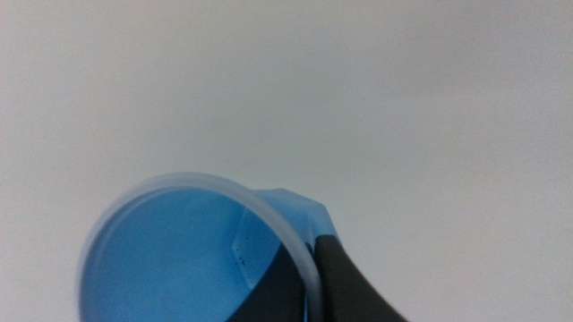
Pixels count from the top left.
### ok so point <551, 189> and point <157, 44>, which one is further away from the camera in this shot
point <157, 44>

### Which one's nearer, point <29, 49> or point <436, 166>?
point <436, 166>

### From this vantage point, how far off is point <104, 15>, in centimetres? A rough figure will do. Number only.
34

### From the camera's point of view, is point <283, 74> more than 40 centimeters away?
no

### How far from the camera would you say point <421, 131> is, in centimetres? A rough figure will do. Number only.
28

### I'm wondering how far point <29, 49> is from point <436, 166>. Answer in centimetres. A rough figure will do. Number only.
34

